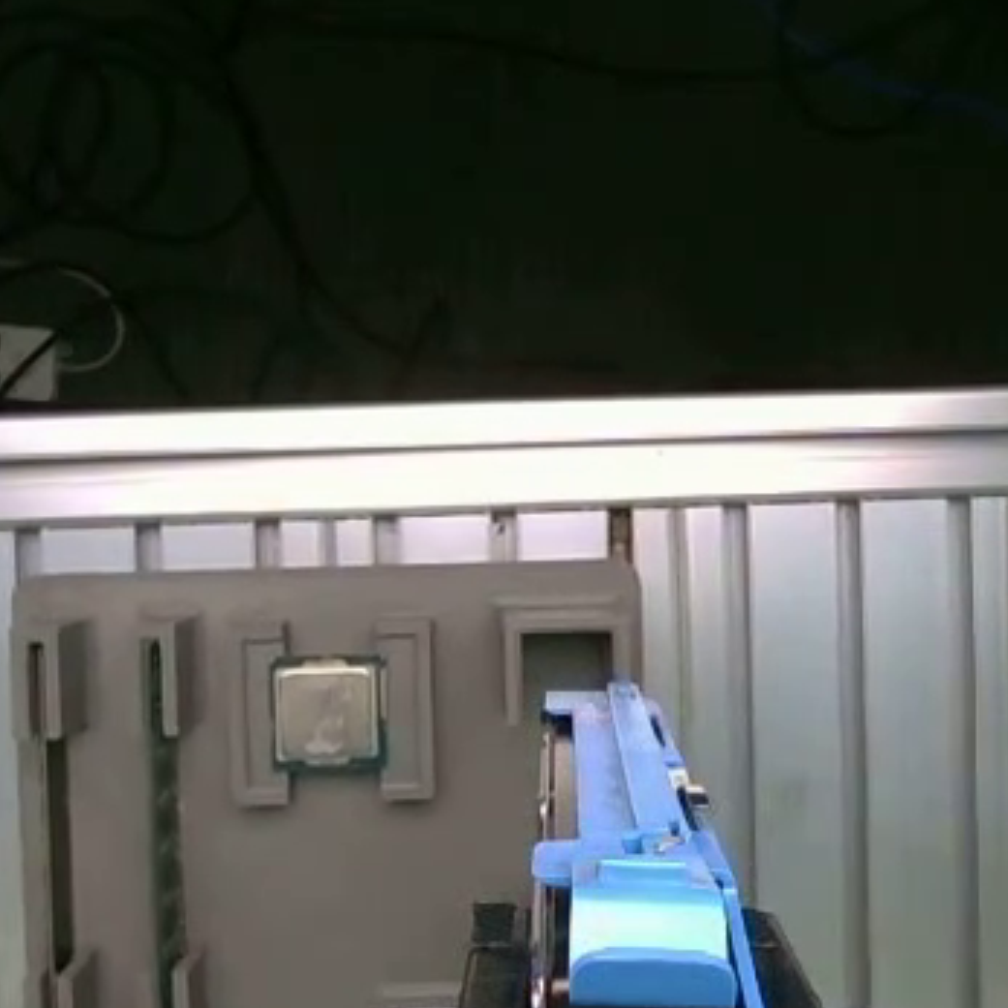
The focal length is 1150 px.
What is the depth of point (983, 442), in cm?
40.3
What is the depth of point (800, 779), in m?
0.402
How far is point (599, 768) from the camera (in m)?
0.192
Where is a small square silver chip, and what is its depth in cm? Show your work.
Location: (326, 698)
Endpoints: (328, 657), (328, 768)
Apparent size = 768 - 657 = 111 px
Physical size ~ 3.6 cm
Depth = focal length * physical size / apparent size = 1150 * 3.6 / 111 = 37.3 cm
